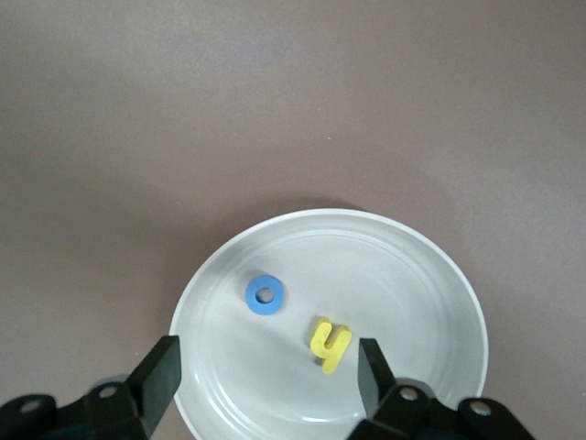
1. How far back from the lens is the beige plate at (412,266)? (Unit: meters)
0.223 meters or so.
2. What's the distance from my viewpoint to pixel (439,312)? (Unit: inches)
About 9.0 inches.
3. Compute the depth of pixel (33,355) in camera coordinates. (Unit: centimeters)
It's roughly 25.0 centimeters from the lens.
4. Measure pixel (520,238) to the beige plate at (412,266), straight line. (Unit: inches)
3.0 inches
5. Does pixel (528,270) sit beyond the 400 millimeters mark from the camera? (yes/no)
No.
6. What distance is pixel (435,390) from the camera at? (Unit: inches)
Its depth is about 9.4 inches.
